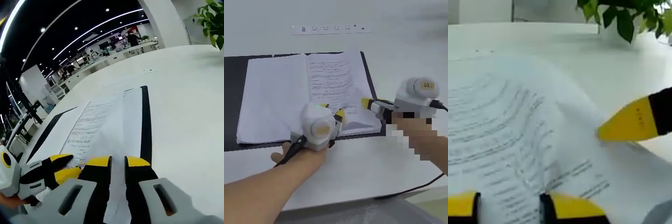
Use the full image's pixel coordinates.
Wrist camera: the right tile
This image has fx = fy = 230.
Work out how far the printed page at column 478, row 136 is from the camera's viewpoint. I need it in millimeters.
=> Approximately 169 millimeters.
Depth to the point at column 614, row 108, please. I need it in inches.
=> I'd estimate 10.8 inches.
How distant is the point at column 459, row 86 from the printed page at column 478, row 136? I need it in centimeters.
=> It comes to 10.8 centimeters.
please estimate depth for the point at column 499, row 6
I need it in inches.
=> Around 102.6 inches.
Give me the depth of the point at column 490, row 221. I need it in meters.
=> Somewhere near 0.104 meters.
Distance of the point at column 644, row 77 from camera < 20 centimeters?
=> No
